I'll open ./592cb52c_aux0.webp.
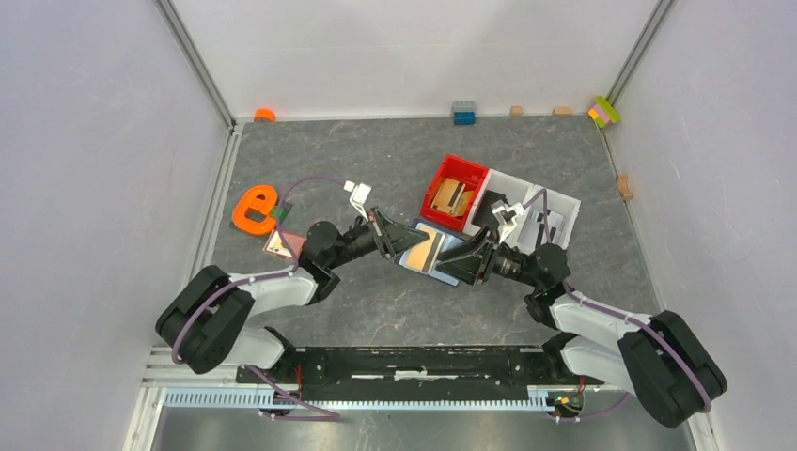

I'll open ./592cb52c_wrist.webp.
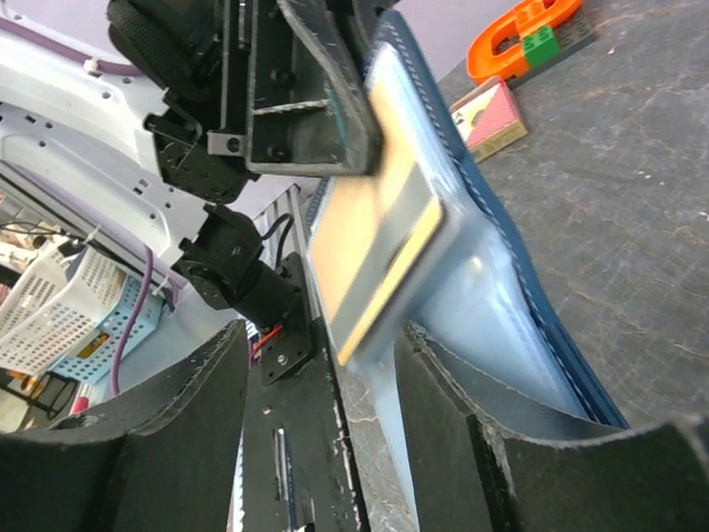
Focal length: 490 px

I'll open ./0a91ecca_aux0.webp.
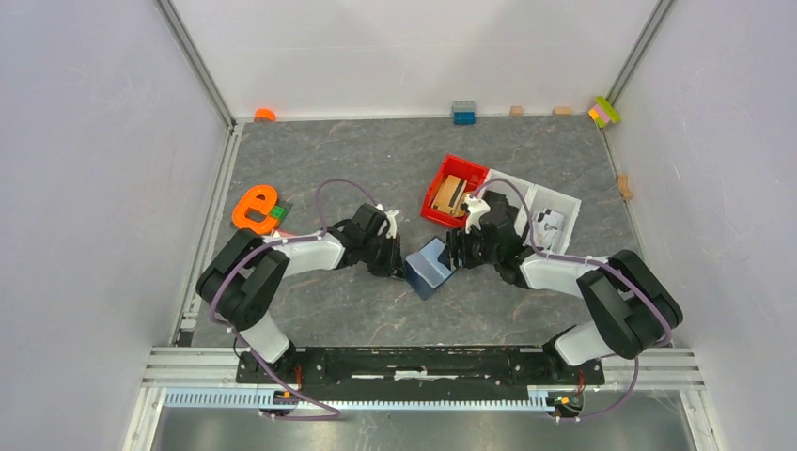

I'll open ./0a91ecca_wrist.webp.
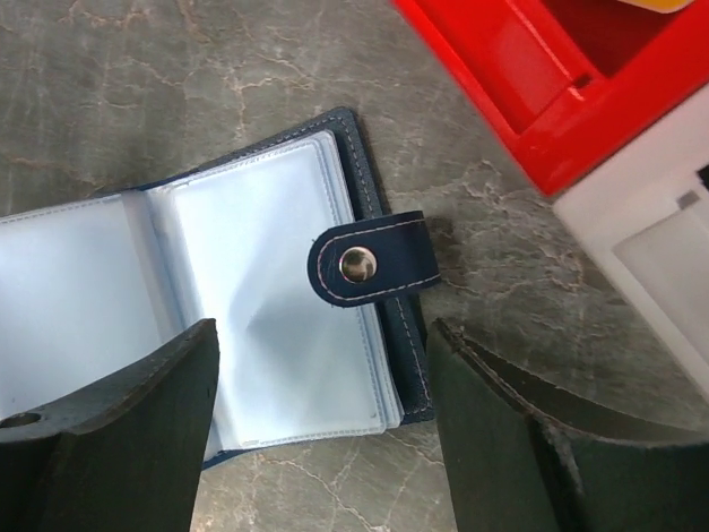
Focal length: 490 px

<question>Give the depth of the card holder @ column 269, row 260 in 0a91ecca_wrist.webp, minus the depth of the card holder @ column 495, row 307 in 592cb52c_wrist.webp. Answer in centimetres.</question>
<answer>5.1</answer>
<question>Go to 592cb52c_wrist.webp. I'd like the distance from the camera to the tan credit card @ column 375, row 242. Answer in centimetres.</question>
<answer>14.0</answer>
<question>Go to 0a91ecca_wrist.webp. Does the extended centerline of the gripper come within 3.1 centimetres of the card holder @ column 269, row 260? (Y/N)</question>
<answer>Y</answer>
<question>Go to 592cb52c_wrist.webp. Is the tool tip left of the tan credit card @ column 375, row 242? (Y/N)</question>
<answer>Y</answer>
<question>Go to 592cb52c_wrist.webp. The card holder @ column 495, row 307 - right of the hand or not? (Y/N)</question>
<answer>Y</answer>
